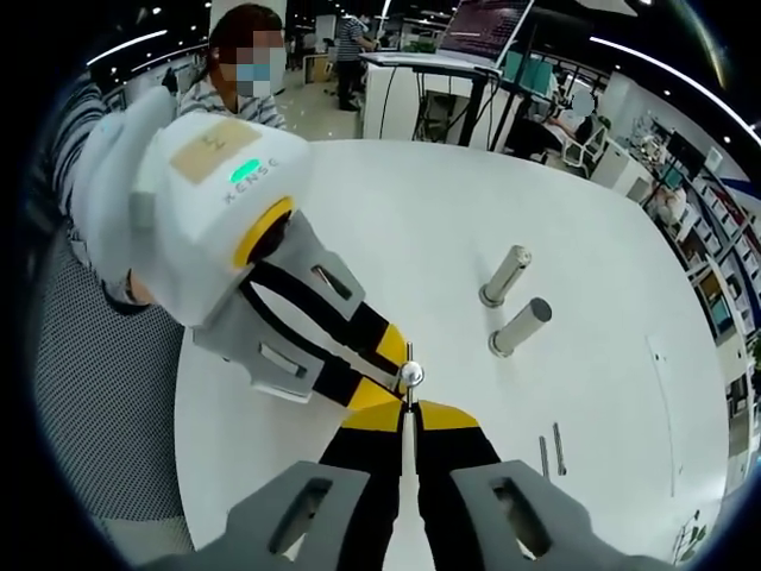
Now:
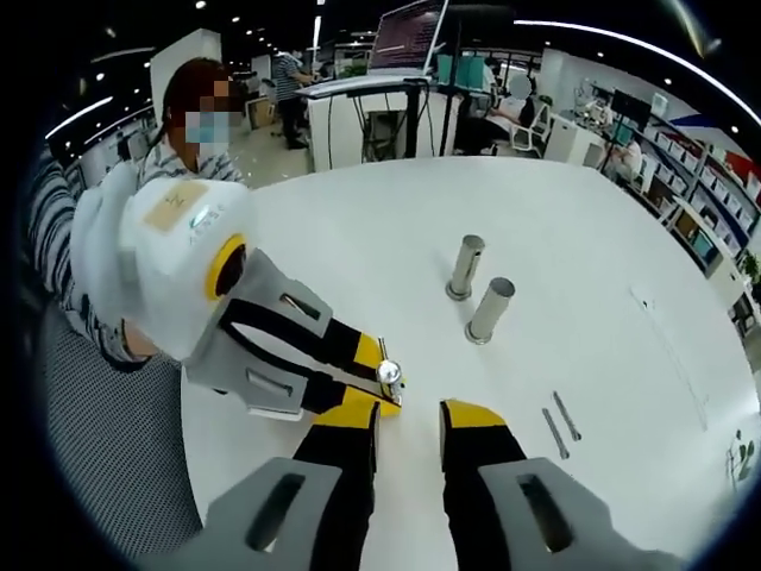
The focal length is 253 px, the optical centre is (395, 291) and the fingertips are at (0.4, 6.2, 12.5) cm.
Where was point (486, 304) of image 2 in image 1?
[519, 320]
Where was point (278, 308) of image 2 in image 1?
[308, 280]
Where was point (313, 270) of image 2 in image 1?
[347, 240]
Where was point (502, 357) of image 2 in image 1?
[518, 377]
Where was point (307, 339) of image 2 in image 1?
[333, 320]
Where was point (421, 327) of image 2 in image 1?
[447, 327]
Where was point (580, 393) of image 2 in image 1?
[577, 429]
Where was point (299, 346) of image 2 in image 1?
[322, 325]
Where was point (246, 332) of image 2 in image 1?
[268, 301]
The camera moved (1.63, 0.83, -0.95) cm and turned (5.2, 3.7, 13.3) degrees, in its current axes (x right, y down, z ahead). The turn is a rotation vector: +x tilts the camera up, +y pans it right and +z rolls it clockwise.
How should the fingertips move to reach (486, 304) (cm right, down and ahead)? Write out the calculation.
Same point in image 1: (519, 320)
Lens distortion: too large to triangulate
Depth ≈ 18.0 cm
Right of the camera ≈ 6.8 cm
Down from the camera ≈ 0.9 cm
From the fingertips = (right, down, depth) - fingertips = (6.8, 0.9, 18.0) - (0.4, 6.2, 12.5) = (6.4, -5.3, 5.5) cm
Between the fingers? no
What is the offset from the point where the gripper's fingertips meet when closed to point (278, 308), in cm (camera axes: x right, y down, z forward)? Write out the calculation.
Same point in image 1: (308, 280)
Lens distortion: small
Corrected for the turn = (308, 280) rotated by (-5.2, -3.7, -13.3) degrees = (292, 326)
Shift in y = 326 - 308 = 18 px
Pixels from centre = 326 - 291 = 35 px
Depth = (focal length * move down - pixels from centre * move ahead) / shift = (253 * 0.83 - 35 * (-0.95)) / 18 = (209.99 - (-33.25)) / 18 = 243.24 / 18 = 13.5 cm
Right of the camera ≈ -6.8 cm
Down from the camera ≈ 1.0 cm
From the fingertips = (right, down, depth) - fingertips = (-6.8, 1.0, 13.5) - (0.4, 6.2, 12.5) = (-7.2, -5.2, 1.0) cm
Between the fingers? no
